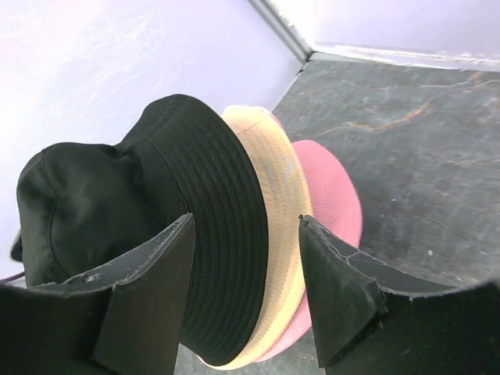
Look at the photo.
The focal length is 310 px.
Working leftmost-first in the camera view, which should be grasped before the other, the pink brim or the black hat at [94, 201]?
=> the black hat
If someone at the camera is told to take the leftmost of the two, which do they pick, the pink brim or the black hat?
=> the black hat
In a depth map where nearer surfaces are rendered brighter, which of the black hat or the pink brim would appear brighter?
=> the black hat
